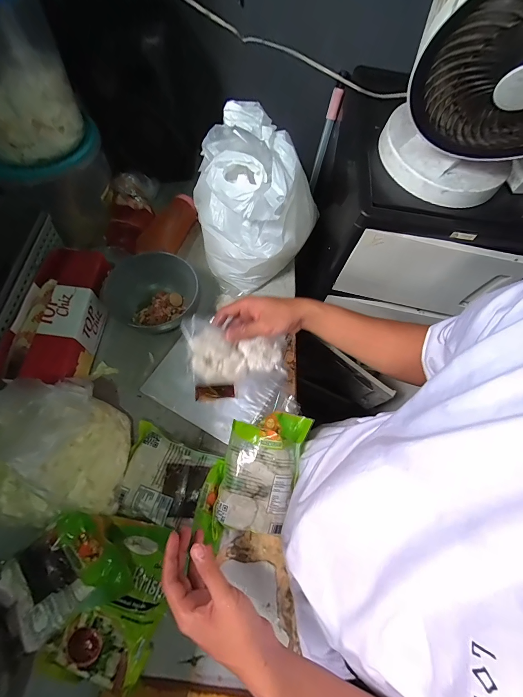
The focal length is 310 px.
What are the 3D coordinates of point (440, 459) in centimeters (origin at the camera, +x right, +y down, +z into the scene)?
(13.4, 8.3, 23.2)

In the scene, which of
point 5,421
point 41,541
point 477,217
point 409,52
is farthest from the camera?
point 409,52

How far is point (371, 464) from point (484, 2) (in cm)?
44.6

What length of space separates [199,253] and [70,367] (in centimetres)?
35.1

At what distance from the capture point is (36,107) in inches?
18.83

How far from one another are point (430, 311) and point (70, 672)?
80.8cm

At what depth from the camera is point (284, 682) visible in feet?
0.890

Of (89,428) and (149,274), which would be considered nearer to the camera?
(89,428)

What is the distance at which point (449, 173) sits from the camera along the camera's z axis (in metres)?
0.474

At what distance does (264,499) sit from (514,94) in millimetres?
599

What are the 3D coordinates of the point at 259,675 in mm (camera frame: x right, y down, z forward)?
(-2, 284, 269)

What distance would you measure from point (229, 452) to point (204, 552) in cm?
17.1

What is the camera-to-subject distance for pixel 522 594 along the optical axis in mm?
178

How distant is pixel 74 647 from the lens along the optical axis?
38.7cm

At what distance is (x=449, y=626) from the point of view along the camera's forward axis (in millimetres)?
218

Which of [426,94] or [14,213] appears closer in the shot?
[426,94]

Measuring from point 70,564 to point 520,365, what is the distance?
1.754 feet

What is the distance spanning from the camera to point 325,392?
1179 mm

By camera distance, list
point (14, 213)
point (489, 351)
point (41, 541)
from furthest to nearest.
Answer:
point (14, 213), point (41, 541), point (489, 351)

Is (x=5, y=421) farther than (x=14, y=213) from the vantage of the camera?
No

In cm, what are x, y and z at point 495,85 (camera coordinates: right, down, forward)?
(26.6, -29.9, 35.2)

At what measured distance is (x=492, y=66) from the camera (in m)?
0.334

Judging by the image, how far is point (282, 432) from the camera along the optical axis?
1.706ft
